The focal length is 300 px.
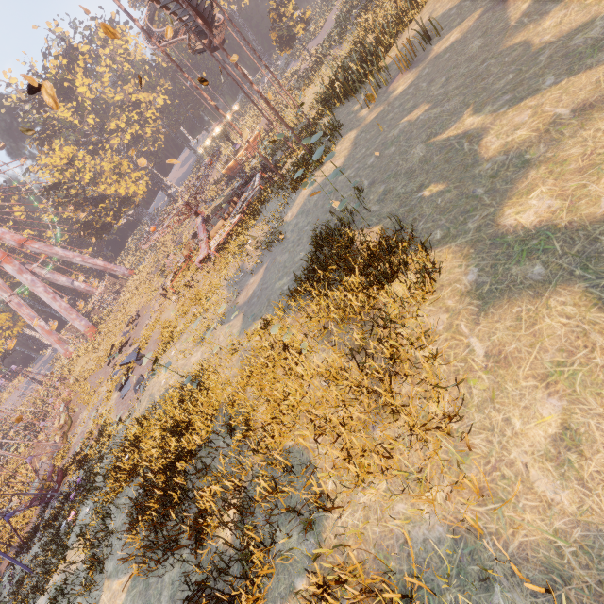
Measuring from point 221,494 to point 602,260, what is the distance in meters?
7.66

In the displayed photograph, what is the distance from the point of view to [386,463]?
14.4 ft

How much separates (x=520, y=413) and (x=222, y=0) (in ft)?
284

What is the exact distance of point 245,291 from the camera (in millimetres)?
13180

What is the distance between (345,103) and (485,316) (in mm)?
17704

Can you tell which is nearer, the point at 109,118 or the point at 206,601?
the point at 206,601

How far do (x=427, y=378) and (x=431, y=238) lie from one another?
3.28m

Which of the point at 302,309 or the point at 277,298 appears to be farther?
the point at 277,298

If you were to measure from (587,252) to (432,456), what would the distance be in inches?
133

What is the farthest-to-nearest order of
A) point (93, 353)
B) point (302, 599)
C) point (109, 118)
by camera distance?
point (109, 118) > point (93, 353) > point (302, 599)

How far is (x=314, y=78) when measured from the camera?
3164cm

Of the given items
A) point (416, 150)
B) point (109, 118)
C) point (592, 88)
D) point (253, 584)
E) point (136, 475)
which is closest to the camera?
point (253, 584)

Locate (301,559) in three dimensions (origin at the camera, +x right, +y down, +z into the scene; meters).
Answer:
(-0.01, 3.86, 4.54)

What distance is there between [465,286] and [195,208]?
23.5 meters

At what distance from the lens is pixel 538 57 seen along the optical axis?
23.3ft

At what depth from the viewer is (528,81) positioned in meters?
6.84

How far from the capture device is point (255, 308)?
35.3 feet

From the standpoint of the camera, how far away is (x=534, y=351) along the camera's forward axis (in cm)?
380

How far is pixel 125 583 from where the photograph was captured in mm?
6906

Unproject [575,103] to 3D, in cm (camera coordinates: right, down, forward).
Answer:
(503, -365, 555)

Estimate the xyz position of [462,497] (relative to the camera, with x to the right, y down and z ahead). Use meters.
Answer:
(1.88, 2.29, 3.54)

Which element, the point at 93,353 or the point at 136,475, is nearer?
the point at 136,475

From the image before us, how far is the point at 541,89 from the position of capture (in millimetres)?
6410
